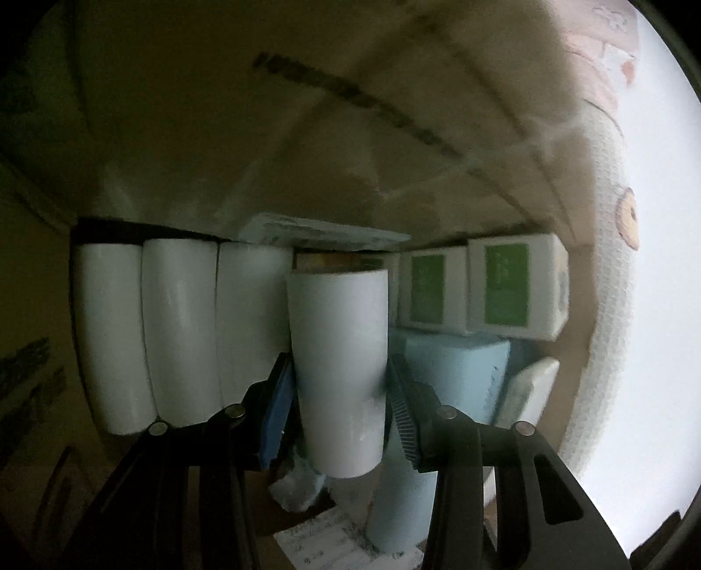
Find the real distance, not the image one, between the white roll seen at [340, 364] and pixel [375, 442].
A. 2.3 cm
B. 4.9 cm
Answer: B
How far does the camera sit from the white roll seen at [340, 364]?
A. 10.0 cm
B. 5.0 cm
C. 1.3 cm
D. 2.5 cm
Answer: A
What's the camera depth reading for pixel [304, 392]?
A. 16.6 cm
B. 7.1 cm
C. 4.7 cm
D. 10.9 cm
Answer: D
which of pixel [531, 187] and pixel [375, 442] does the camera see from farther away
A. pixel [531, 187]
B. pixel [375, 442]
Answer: B
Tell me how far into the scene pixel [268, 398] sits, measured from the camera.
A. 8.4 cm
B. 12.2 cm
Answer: A
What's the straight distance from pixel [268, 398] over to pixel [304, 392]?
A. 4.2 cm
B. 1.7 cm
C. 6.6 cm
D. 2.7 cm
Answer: D
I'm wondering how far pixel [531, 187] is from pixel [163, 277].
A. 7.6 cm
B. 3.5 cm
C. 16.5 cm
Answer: C
